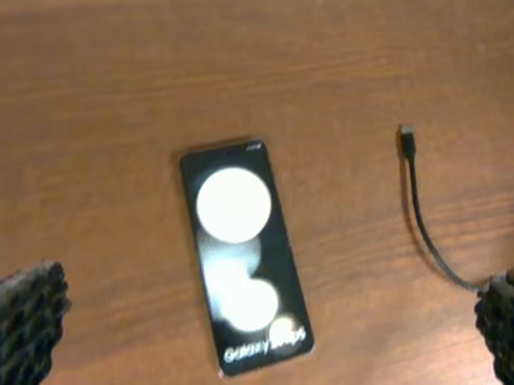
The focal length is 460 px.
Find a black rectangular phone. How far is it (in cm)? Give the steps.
Pixel: (261, 329)
Endpoints: (200, 266), (289, 247)
Apparent size = sqrt((289 - 200)^2 + (266 - 247)^2) = 91 px
True size ≈ 6.9 cm
Distance = focal length * true size / apparent size = 460 * 6.9 / 91 = 34.9 cm
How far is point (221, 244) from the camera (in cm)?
34.4
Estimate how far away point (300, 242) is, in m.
0.36
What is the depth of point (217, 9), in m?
0.41
